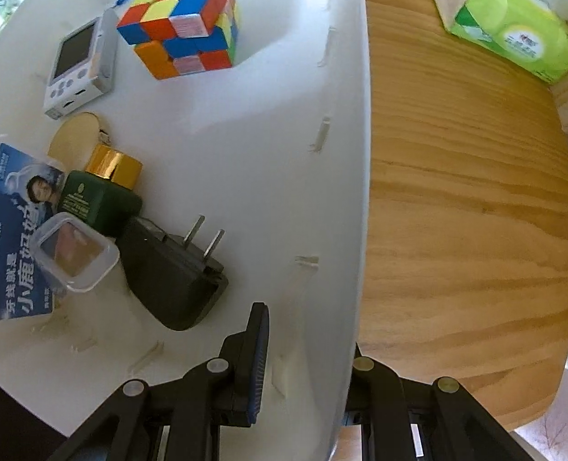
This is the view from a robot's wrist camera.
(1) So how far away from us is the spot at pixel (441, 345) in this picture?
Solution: ~0.214 m
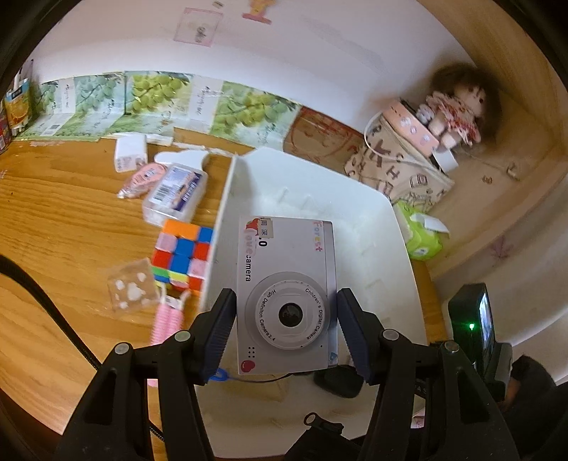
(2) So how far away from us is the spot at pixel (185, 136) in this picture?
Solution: ~0.344 m
